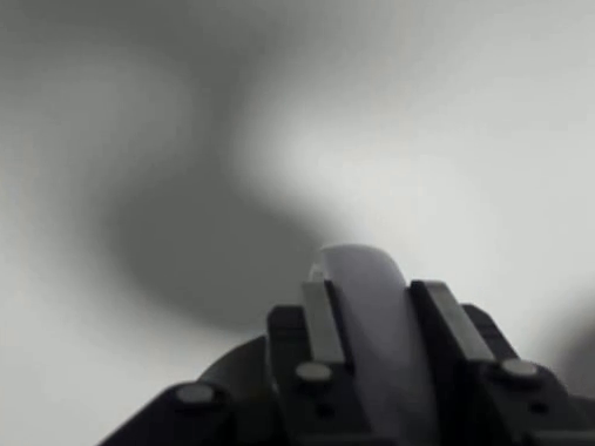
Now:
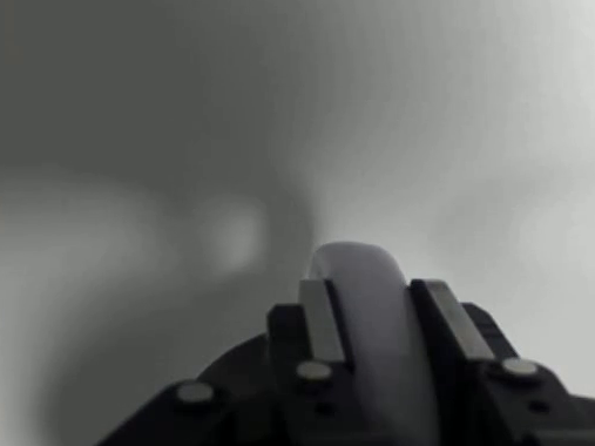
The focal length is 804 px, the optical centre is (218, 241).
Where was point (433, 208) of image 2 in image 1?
out of view
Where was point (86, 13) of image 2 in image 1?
out of view
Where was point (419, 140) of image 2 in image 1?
out of view
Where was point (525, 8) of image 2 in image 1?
out of view
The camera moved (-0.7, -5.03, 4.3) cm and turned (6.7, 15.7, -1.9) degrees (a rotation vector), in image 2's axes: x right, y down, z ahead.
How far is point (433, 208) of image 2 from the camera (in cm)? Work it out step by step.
Match in image 1: out of view, so can't triangulate
Depth: about 22.0 cm
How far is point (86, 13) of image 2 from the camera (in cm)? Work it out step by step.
Match in image 1: out of view, so can't triangulate
Depth: about 20.3 cm
